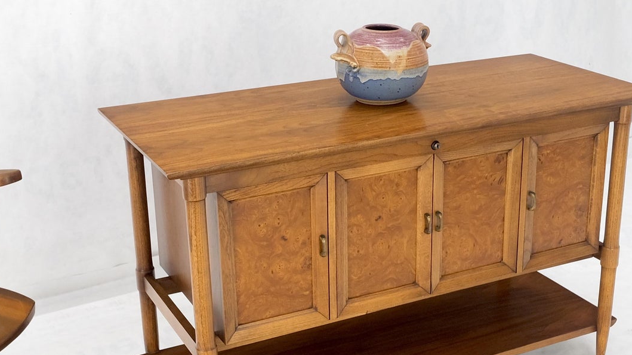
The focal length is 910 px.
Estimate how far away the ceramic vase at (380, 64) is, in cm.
230.9
